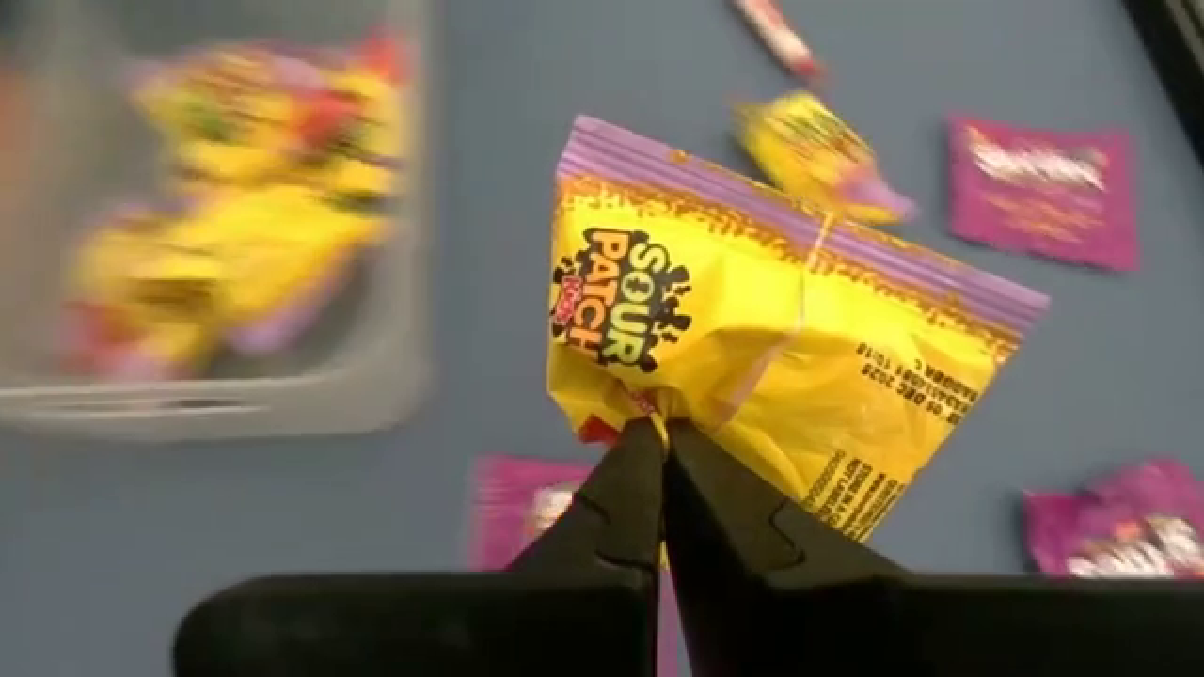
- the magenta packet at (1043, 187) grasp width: 0.086 m
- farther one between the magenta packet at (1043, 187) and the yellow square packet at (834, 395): the magenta packet
